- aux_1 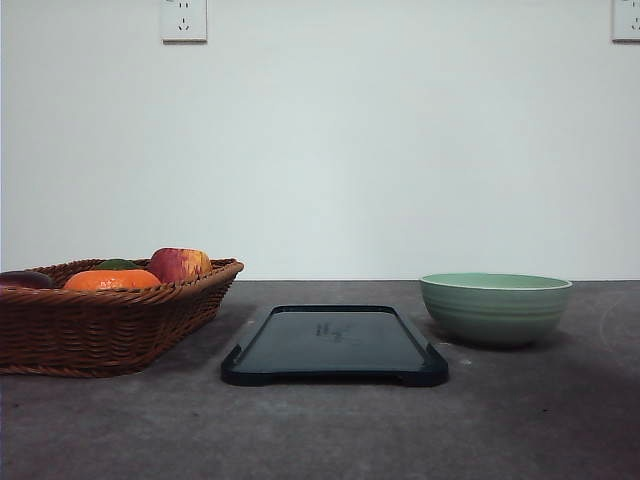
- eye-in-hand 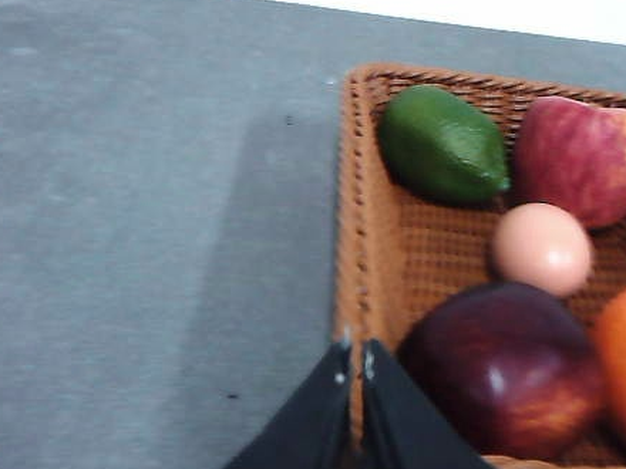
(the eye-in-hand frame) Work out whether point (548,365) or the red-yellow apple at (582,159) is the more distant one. The red-yellow apple at (582,159)
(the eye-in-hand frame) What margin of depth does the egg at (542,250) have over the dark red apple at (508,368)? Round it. About 9 centimeters
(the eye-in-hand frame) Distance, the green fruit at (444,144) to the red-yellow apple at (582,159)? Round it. About 7 centimeters
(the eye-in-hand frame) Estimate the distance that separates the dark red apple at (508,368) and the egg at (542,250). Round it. About 10 centimeters
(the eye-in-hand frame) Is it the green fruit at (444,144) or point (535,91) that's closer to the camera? The green fruit at (444,144)
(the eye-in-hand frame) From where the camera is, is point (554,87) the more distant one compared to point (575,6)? No
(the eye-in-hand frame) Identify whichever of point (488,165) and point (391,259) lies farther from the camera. Point (488,165)
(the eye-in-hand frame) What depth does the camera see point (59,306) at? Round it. About 30 centimeters
